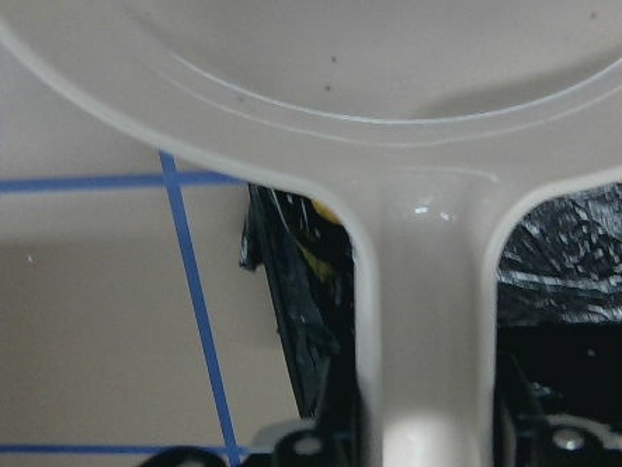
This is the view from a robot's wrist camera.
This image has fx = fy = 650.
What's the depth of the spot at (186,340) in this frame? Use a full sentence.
The spot at (186,340) is at a depth of 0.554 meters.
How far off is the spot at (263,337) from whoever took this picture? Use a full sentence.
The camera sees the spot at (263,337) at a depth of 0.539 meters.
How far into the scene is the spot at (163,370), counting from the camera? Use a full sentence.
The spot at (163,370) sits 0.570 meters from the camera.
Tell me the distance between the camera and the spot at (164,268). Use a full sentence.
The estimated depth of the spot at (164,268) from the camera is 0.532 meters.
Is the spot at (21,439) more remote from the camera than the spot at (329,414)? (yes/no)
yes
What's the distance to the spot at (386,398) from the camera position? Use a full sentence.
In this image, the depth of the spot at (386,398) is roughly 0.136 meters.
